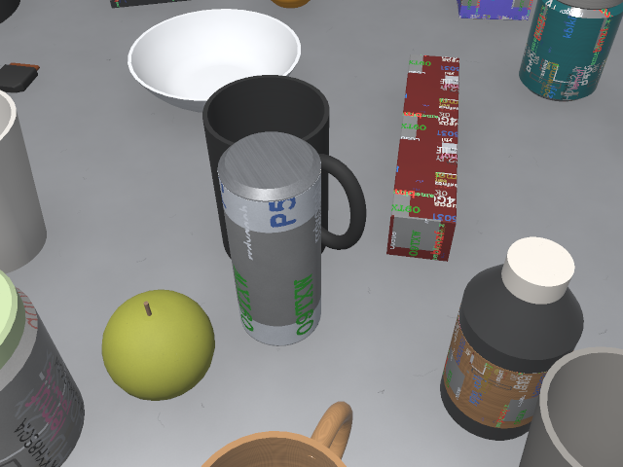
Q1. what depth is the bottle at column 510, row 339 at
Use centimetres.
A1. 30.0

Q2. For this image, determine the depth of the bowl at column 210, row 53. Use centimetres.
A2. 63.0

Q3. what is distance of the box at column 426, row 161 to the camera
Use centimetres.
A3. 46.6

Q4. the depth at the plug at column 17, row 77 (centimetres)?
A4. 60.3

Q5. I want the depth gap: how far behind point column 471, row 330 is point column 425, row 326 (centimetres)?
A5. 10.2

